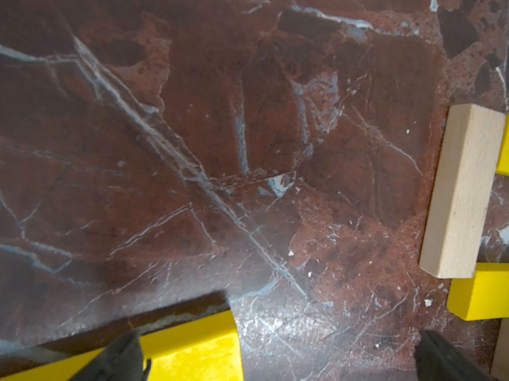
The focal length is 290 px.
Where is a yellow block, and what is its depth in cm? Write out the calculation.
Position in the image: (507, 289)
Edge pixels: (504, 317), (505, 263)
Size in the image = √((505 - 504)² + (317 - 263)²) = 54 px
Actual size ≈ 3.3 cm
Distance from the camera = focal length · actual size / size in the image = 290 · 3.3 / 54 = 17.7 cm
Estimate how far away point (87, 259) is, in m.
0.111
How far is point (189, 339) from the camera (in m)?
0.115
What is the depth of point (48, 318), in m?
0.109
